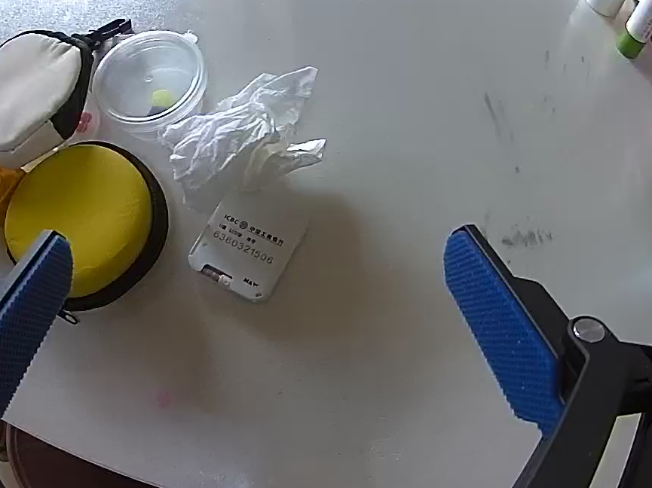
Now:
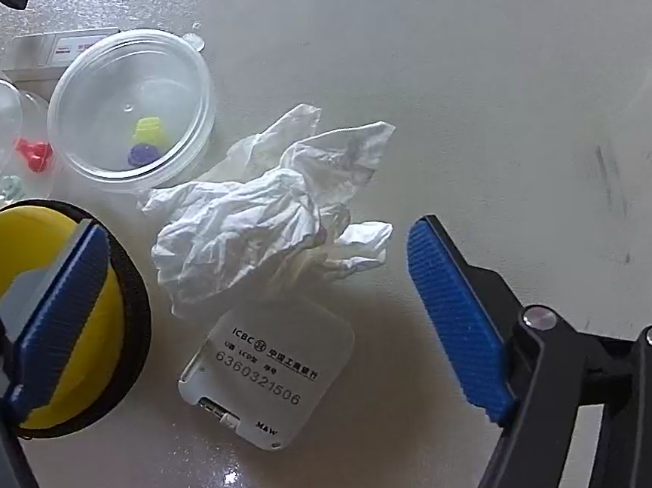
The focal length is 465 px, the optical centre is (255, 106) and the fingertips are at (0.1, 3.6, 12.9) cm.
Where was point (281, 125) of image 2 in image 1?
[251, 87]
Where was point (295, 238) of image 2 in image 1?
[259, 135]
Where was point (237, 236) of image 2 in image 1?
[224, 137]
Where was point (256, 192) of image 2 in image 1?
[234, 113]
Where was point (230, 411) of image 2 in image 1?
[225, 272]
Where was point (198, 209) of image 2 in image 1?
[199, 129]
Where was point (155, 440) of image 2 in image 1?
[171, 304]
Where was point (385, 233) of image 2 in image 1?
[320, 144]
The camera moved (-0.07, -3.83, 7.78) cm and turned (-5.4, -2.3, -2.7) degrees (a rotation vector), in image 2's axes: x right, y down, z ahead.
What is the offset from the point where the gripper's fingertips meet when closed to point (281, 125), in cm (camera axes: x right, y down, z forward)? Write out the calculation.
Same point in image 1: (251, 87)
Lens distortion: small
Corrected for the turn = (251, 87) rotated by (5.4, 2.3, 2.7) degrees = (272, 43)
Shift in y = 43 - 125 = -82 px
Pixels from centre = 43 - 106 = -63 px
Depth = (focal length * move down - pixels from centre * move ahead) / shift = (465 * (-3.83) - (-63) * 7.78) / (-82) = (-1780.95 - (-490.14)) / (-82) = -1290.81 / (-82) = 15.7 cm
Right of the camera = (x - centre x) * depth / focal length = (281 - 255) * 15.7 / 465 = 0.9 cm
Down from the camera = (y - centre y) * depth / focal length = (125 - 106) * 15.7 / 465 = 0.6 cm
Offset = (right, down, depth) - fingertips = (0.9, 0.6, 15.7) - (0.1, 3.6, 12.9) = (0.8, -3.0, 2.8) cm
Between the fingers? no
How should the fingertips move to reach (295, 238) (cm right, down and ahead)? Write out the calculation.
Same point in image 1: (259, 135)
Lens distortion: small
Corrected for the turn = (259, 135) rotated by (5.4, 2.3, 2.7) degrees = (277, 92)
Shift in y = 92 - 238 = -146 px
Pixels from centre = 92 - 106 = -14 px
Depth = (focal length * move down - pixels from centre * move ahead) / shift = (465 * (-3.83) - (-14) * 7.78) / (-146) = (-1780.95 - (-108.92)) / (-146) = -1672.03 / (-146) = 11.5 cm
Right of the camera = (x - centre x) * depth / focal length = (295 - 255) * 11.5 / 465 = 1.0 cm
Down from the camera = (y - centre y) * depth / focal length = (238 - 106) * 11.5 / 465 = 3.3 cm
Offset = (right, down, depth) - fingertips = (1.0, 3.3, 11.5) - (0.1, 3.6, 12.9) = (0.9, -0.3, -1.4) cm
Between the fingers? yes
